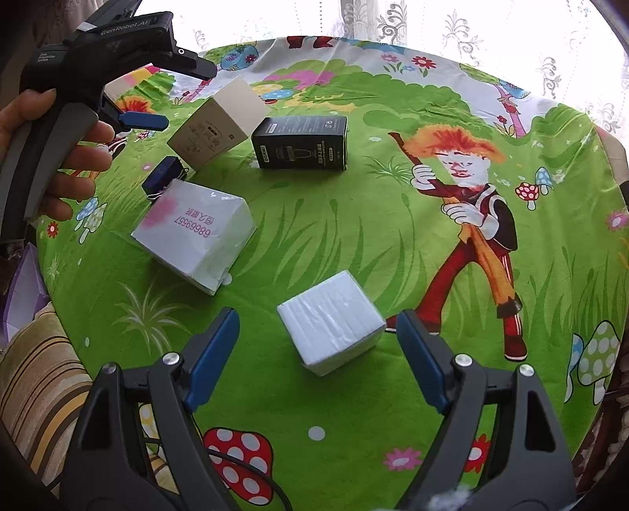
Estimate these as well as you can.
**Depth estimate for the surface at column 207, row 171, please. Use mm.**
Maybe 235 mm.

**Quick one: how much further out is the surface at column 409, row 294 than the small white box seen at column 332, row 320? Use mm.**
It's 47 mm deeper.

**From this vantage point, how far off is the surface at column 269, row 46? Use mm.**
The depth is 387 mm.

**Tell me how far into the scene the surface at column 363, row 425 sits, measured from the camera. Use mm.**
Estimated at 109 mm.

